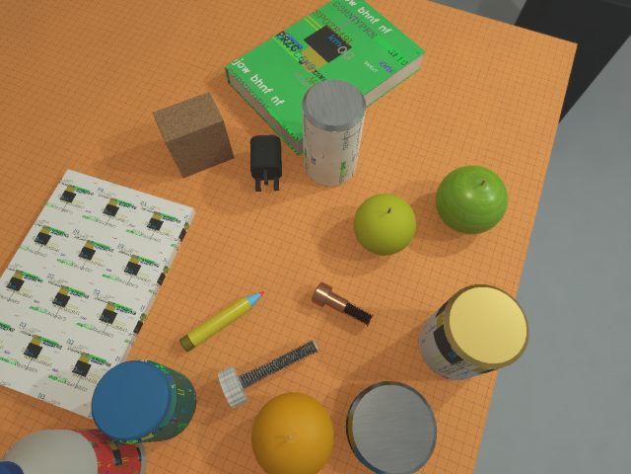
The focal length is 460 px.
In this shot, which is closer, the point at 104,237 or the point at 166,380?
the point at 166,380

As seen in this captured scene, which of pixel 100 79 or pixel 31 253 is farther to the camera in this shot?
pixel 100 79

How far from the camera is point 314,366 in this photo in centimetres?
49.0

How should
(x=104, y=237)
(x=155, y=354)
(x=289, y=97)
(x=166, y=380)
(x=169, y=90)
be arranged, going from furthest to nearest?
(x=169, y=90) → (x=289, y=97) → (x=104, y=237) → (x=155, y=354) → (x=166, y=380)

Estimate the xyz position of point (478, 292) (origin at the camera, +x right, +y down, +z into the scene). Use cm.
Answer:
(14.4, 4.9, 40.8)

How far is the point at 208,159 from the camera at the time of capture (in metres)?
0.564

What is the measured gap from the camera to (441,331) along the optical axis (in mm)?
410

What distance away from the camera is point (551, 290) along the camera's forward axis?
4.883 feet

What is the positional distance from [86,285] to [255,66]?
340 millimetres

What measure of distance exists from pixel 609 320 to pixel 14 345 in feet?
5.196

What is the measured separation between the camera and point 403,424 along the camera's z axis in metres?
0.436

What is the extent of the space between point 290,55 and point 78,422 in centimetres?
49.6

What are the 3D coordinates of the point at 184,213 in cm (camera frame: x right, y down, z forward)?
(-15.4, -2.7, 54.2)

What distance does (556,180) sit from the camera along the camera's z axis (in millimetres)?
1644

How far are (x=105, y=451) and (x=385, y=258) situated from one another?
335 millimetres

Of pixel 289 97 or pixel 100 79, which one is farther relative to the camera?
pixel 100 79

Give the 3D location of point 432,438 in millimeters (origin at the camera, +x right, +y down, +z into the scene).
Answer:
(109, 189, 431)

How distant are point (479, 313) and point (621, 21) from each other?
114.6 cm

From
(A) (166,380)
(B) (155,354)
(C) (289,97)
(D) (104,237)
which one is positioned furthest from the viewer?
(C) (289,97)

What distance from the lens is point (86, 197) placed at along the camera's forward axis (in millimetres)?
550

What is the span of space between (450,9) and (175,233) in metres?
0.518

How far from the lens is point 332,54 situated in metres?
0.611

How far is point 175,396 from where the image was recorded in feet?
1.316
